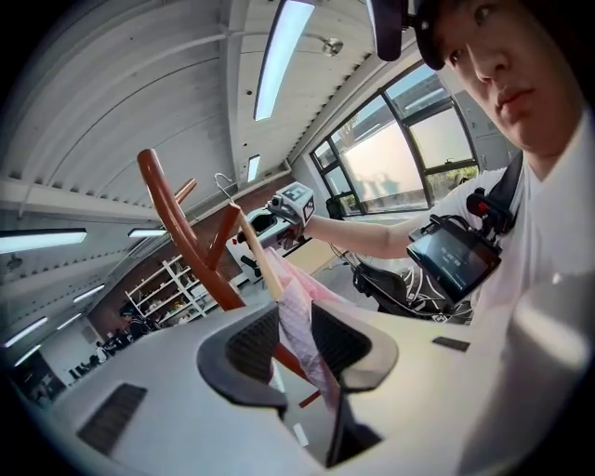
lens-to-point (228, 255) distance: 419cm
range point (327, 124) to point (214, 124): 222cm
range to point (229, 165): 254cm
lens-to-point (246, 159) distance: 273cm
which nearer point (214, 124) vs point (322, 121): point (214, 124)
estimated depth of point (327, 124): 242cm
point (249, 165) z-depth: 232cm
